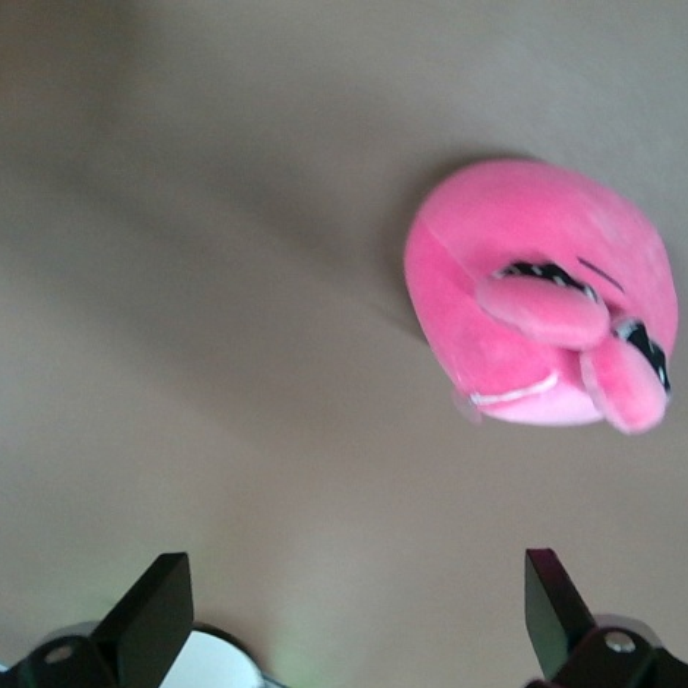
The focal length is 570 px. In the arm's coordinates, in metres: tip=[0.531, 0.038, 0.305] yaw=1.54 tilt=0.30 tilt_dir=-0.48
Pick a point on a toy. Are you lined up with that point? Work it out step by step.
Toy: pixel (545, 293)
Spot straight below the gripper: (418, 321)
Gap right in the image ≈ 0.065 m
Gap up in the image ≈ 0.045 m
Image right, in the arm's axes = (cos(yaw), sin(yaw)) = (cos(1.54), sin(1.54)) = (0.031, 1.000)
Image up, in the arm's axes = (-sin(yaw), cos(yaw)) = (-1.000, 0.031)
Move = gap right · image right + gap up · image up = 0.065 · (0.031, 1.000) + 0.045 · (-1.000, 0.031) = (-0.043, 0.066) m
New position = tip + move = (0.531, 0.038) + (-0.043, 0.066) = (0.488, 0.104) m
Length of the move = √((-0.043)² + 0.066²) = 0.079 m
Lined up (within 0.02 m)? 0.079 ≥ 0.02, so no
